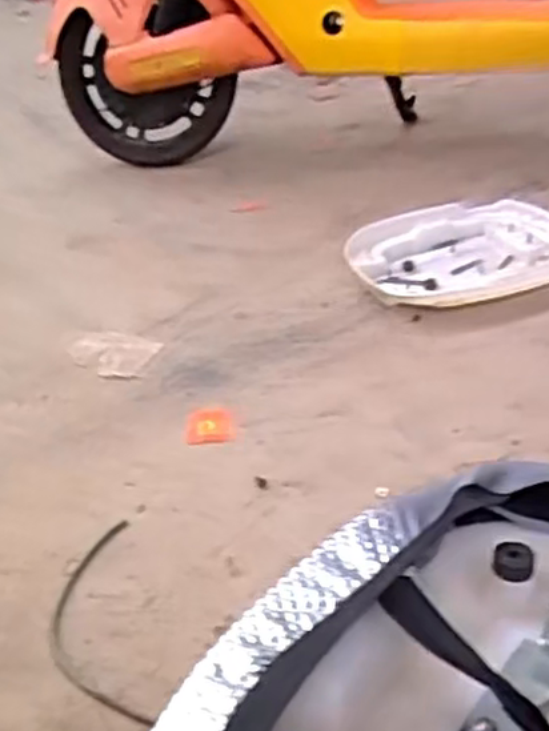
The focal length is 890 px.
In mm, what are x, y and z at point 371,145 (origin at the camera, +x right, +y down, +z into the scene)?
(201, -462, 1946)

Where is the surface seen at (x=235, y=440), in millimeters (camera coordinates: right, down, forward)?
(-51, 97, 1142)

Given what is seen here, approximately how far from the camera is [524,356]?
4.150 ft

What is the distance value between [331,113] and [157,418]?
3.913 feet

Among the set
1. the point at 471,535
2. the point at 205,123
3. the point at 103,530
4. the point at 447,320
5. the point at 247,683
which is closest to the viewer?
the point at 247,683

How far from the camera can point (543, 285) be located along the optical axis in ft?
4.533

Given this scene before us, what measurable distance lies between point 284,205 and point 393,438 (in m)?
0.732

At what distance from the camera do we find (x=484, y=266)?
4.739 feet

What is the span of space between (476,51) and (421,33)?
0.106 m

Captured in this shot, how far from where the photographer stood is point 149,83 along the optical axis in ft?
5.830

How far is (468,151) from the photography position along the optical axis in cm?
181.7

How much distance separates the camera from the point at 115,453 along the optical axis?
112.9 centimetres

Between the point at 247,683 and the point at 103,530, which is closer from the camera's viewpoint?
the point at 247,683

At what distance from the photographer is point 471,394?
3.885ft

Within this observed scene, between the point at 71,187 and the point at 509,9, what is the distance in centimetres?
90.0

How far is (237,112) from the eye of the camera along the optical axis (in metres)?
2.098

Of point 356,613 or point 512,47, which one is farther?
point 512,47

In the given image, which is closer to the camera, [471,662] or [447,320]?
[471,662]

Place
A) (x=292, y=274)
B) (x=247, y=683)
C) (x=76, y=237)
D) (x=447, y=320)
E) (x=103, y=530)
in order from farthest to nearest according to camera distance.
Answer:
1. (x=76, y=237)
2. (x=292, y=274)
3. (x=447, y=320)
4. (x=103, y=530)
5. (x=247, y=683)

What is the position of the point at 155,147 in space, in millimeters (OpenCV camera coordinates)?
(-257, -464, 1925)

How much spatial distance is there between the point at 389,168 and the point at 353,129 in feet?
0.886

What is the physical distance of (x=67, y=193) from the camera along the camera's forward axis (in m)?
1.836

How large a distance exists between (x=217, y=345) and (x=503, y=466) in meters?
0.877
